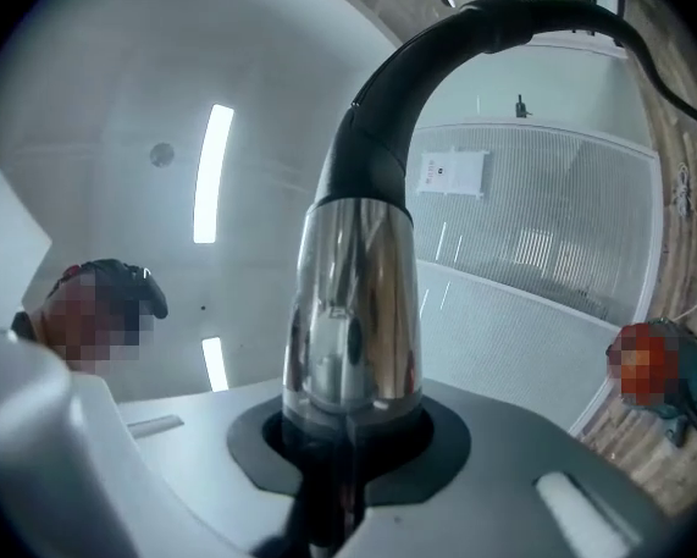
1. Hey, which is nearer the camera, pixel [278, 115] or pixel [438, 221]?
Pixel [438, 221]
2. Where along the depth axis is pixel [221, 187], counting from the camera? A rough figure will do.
1.9 metres
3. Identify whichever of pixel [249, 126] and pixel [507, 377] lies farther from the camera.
Pixel [249, 126]
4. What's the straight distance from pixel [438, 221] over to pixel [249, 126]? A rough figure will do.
2.5 metres
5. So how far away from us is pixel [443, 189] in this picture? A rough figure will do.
1.2 metres
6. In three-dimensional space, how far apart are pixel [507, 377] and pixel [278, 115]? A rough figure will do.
3.6 metres
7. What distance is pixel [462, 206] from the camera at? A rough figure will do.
1.1 metres
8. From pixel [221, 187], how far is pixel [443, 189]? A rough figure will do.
2.4 metres
